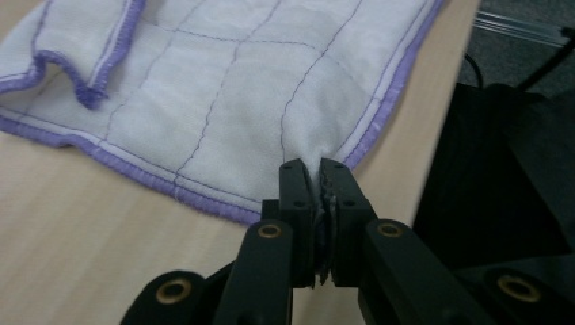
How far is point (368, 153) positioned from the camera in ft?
0.393

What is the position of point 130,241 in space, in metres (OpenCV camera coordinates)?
(-0.065, 0.033, 0.121)

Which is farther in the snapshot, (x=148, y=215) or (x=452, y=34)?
(x=452, y=34)

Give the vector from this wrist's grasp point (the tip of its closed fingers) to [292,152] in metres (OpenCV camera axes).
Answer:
(-0.008, -0.011, 0.001)

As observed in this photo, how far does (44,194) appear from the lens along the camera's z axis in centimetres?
13.2

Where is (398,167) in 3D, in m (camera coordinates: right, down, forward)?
(0.045, 0.002, 0.121)

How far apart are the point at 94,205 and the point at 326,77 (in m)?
0.118

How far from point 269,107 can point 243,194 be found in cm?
4.1

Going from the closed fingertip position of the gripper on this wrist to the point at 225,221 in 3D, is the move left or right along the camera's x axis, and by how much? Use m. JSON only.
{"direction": "left", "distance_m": 0.032}

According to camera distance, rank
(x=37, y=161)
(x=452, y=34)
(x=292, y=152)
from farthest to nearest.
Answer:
(x=452, y=34)
(x=37, y=161)
(x=292, y=152)

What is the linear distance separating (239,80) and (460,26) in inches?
4.98

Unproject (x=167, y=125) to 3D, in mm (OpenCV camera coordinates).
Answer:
(-53, -17, 130)

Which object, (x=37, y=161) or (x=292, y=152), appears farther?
(x=37, y=161)

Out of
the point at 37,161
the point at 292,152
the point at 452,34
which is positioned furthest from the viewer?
the point at 452,34

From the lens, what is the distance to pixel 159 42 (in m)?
0.163

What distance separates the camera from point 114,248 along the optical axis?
0.120 m

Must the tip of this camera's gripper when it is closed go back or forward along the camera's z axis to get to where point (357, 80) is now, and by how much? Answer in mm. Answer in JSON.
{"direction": "forward", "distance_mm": 26}

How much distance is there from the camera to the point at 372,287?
0.219 feet

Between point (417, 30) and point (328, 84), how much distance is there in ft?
0.215

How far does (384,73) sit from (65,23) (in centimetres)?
17.7

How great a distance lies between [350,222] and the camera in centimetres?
7.1

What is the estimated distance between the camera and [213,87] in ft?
0.469

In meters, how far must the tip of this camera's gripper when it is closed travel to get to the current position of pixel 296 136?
0.019

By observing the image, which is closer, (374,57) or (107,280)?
(107,280)

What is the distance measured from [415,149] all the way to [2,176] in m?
0.190

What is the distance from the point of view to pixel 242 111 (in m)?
0.130

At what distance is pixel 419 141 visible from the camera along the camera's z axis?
0.423 ft
